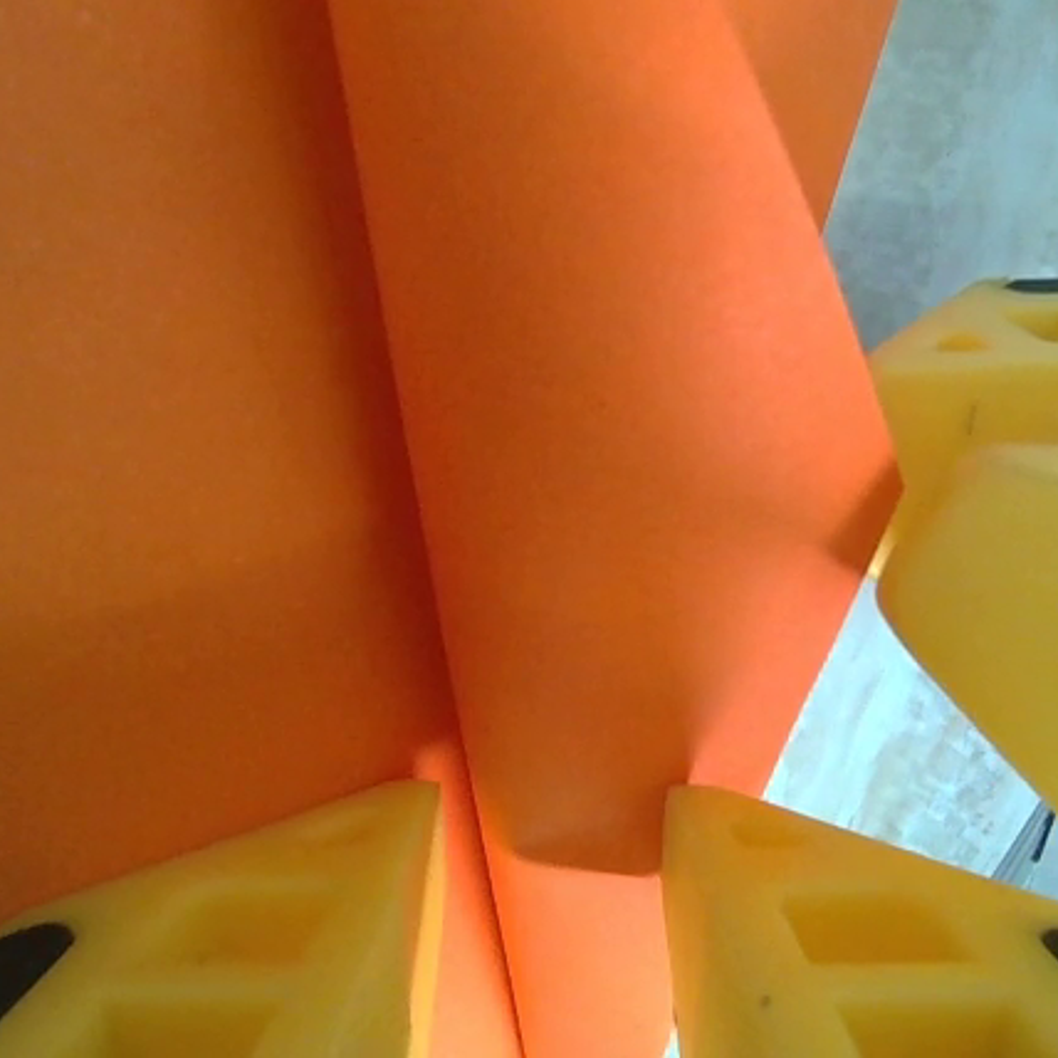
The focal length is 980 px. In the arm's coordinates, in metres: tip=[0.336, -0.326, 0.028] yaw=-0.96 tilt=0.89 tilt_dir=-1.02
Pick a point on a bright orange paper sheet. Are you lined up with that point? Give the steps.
Bright orange paper sheet: pixel (119, 614)
Spot straight below the gripper: (553, 828)
Offset right in the picture ≈ -0.029 m
Offset up in the picture ≈ 0.036 m
Picture right, in the arm's axes = (cos(yaw), sin(yaw)) = (cos(-0.96), sin(-0.96)) = (0.574, -0.819)
Picture up, in the arm's axes = (-sin(yaw), cos(yaw)) = (0.819, 0.574)
Move = offset right · picture right + offset up · picture up = -0.029 · (0.574, -0.819) + 0.036 · (0.819, 0.574) = (0.013, 0.044) m
Goal = tip + move = (0.336, -0.326) + (0.013, 0.044) = (0.349, -0.282) m
Distance to move = √(0.013² + 0.044²) = 0.046 m
Lined up (within 0.02 m)? 0.046 ≥ 0.02, so no
